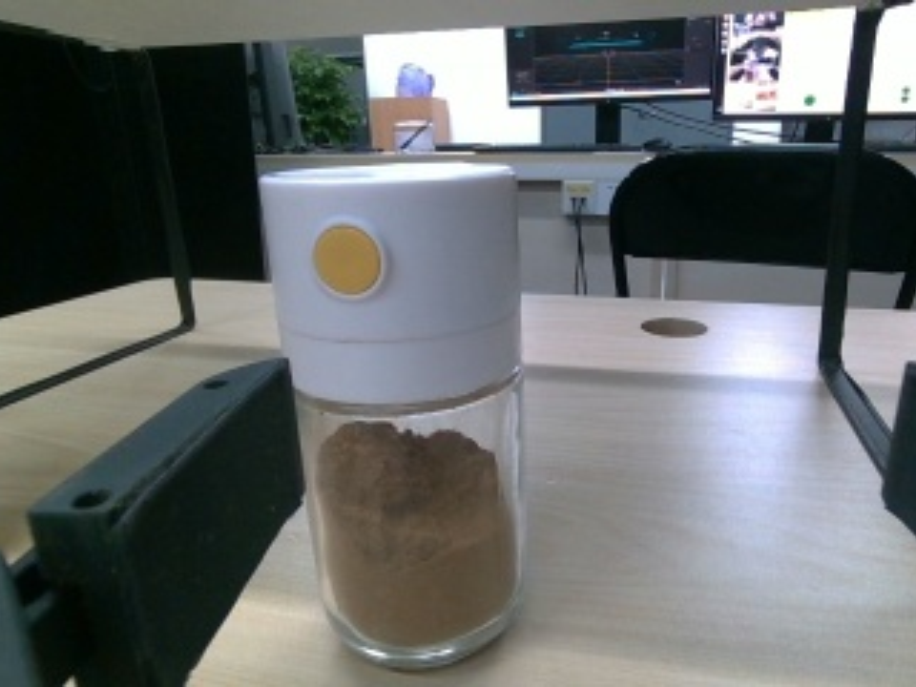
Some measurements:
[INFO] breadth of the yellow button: 0.6 inches
